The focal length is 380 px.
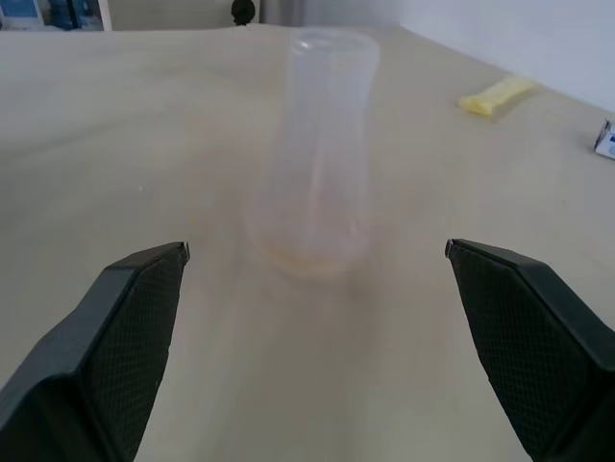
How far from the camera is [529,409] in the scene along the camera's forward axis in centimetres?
6.9

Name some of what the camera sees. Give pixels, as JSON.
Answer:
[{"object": "bottle", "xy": [317, 155]}]

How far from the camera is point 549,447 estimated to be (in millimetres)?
64

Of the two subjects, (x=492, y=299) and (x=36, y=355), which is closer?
(x=36, y=355)

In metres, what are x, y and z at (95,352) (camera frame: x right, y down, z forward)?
(-0.031, 0.019, 0.057)

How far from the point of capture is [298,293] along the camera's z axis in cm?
23.8

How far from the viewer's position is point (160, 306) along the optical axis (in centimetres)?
8.2

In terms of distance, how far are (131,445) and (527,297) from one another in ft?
0.251

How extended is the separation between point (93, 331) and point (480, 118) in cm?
55.8

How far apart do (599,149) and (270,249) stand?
1.521ft

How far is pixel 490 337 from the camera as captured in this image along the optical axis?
0.081 m

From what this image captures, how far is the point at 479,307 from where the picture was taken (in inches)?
3.39

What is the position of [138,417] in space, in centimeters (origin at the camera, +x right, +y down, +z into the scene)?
(-3.0, 3.5, 6.9)

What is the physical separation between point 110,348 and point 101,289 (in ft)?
0.040

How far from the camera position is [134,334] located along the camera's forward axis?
2.67 inches

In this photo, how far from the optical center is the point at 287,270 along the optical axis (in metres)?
0.252
